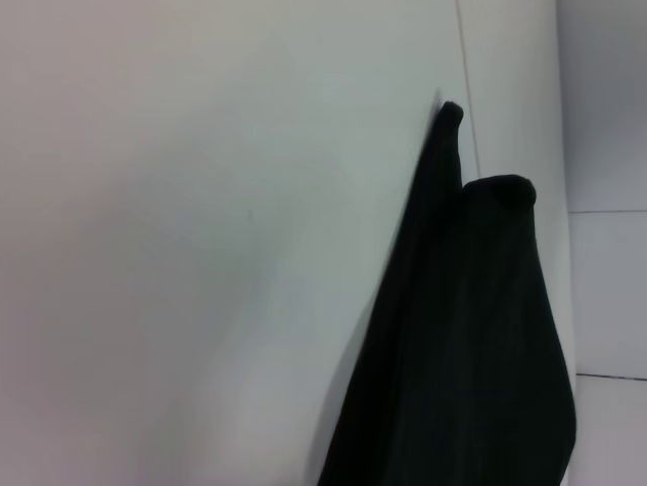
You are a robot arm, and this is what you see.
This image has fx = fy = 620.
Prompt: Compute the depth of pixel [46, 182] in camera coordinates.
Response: It's about 4.1 in away.

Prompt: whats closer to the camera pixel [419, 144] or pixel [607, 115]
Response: Pixel [419, 144] is the nearer one.

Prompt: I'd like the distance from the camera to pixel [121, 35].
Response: That's 4.7 in.

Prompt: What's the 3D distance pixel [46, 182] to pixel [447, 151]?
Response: About 9.6 in.

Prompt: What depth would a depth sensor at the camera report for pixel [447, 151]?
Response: The camera is 12.6 in from pixel [447, 151].

